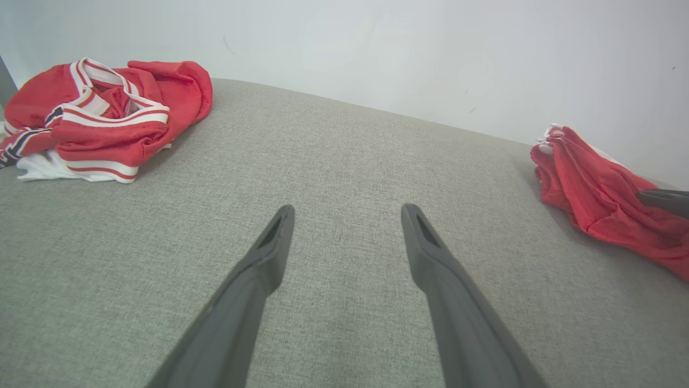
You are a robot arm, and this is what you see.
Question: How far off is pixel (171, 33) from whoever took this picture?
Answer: approx. 56.4 centimeters

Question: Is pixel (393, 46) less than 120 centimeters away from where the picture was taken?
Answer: yes

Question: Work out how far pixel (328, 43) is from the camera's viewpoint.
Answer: approx. 55.4 centimeters

